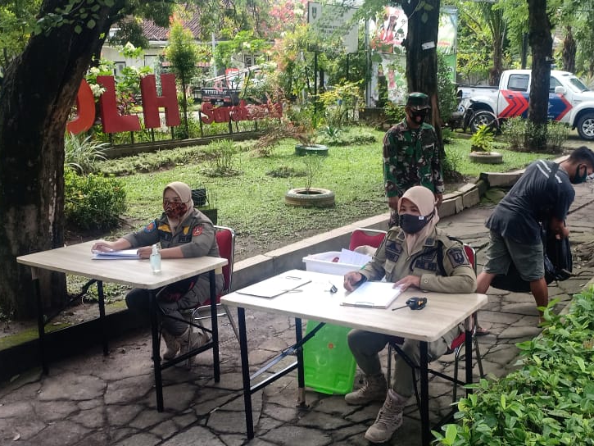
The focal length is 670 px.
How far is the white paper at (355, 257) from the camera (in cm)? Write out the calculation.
Opposite edges: (340, 252), (371, 260)
True size ≈ 21.6 cm
Apparent size = √((371 − 340)² + (260 − 252)²) = 32 px
Depth = focal length × true size ÷ apparent size = 670 × 21.6 ÷ 32 = 452.3 cm
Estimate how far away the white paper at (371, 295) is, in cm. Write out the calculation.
Opposite edges: (341, 304), (401, 290)
True size ≈ 33.2 cm
Apparent size = √((401 − 341)² + (304 − 290)²) = 62 px
Depth = focal length × true size ÷ apparent size = 670 × 33.2 ÷ 62 = 358.8 cm
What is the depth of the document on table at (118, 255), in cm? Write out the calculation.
Opposite edges: (93, 255), (138, 254)
True size ≈ 30.7 cm
Apparent size = √((138 − 93)² + (255 − 254)²) = 45 px
Depth = focal length × true size ÷ apparent size = 670 × 30.7 ÷ 45 = 457.1 cm
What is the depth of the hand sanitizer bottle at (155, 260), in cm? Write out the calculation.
Opposite edges: (156, 243), (156, 273)
True size ≈ 18.9 cm
Apparent size = 273 − 243 = 30 px
Depth = focal length × true size ÷ apparent size = 670 × 18.9 ÷ 30 = 422.1 cm
